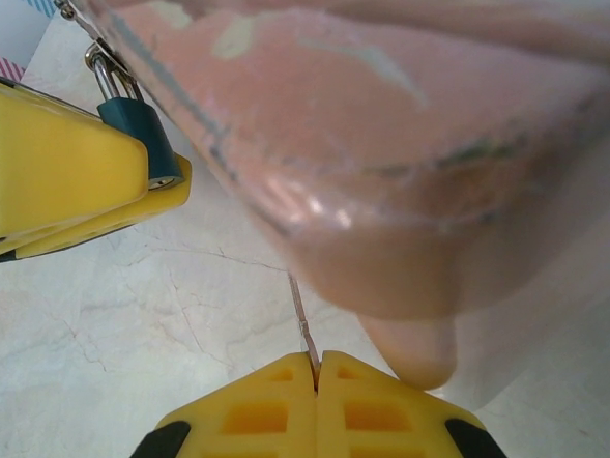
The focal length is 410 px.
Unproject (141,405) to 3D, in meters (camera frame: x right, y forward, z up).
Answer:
(-0.092, 0.228, -0.099)

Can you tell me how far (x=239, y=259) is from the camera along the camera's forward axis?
217 mm

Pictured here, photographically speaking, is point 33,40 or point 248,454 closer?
point 248,454

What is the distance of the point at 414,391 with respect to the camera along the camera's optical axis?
7.2cm

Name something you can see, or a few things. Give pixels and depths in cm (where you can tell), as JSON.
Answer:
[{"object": "tin", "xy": [397, 129]}, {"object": "padlock", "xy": [156, 144], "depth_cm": 11.5}, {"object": "key", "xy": [305, 320], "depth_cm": 18.2}]

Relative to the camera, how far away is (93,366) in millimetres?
265

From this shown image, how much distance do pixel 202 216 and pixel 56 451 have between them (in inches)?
7.06

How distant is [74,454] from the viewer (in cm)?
25.0

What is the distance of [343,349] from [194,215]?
0.429 ft

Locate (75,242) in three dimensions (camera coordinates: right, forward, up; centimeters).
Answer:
(-7.9, 14.0, -0.5)

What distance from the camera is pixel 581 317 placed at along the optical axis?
12.5cm

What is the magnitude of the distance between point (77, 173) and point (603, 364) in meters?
0.15

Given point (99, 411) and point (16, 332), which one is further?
point (16, 332)

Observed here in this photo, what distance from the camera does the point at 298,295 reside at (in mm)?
188

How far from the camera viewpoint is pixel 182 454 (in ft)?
0.18

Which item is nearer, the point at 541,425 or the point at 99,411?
the point at 541,425

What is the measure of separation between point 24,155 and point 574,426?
0.17 metres

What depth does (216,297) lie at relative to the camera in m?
0.22
